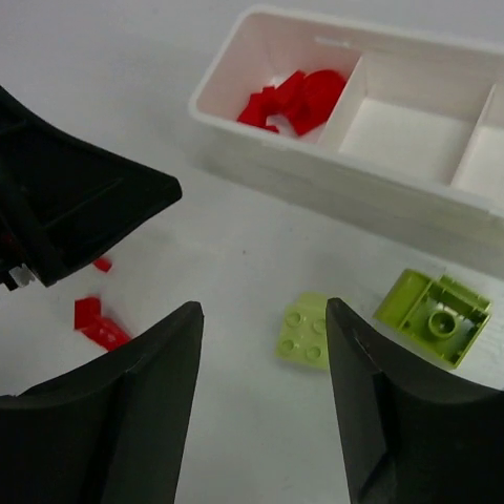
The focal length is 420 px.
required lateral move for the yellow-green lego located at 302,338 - Right
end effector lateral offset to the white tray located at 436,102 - 11.5 cm right
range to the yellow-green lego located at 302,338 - 23.4 cm
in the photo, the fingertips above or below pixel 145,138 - Below
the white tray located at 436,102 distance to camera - 28.3 cm
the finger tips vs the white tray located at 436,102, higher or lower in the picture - Lower
